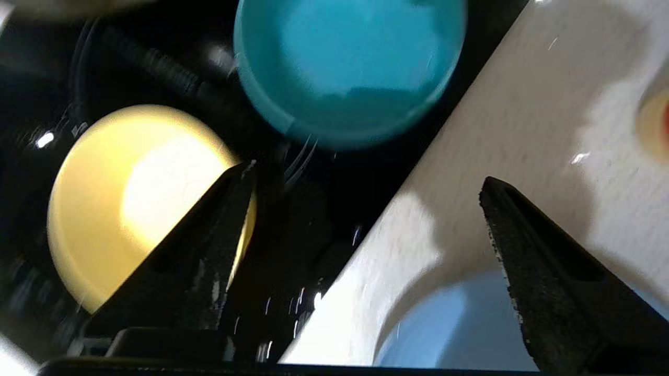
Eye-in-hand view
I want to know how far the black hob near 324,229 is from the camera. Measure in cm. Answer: 22.1 cm.
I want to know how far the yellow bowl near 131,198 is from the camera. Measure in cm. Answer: 23.1 cm.
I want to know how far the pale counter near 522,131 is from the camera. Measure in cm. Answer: 20.8 cm.
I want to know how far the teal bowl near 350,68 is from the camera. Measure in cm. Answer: 21.2 cm.
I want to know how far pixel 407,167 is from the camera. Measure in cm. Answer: 22.3 cm.
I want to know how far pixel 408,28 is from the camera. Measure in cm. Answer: 20.7 cm.
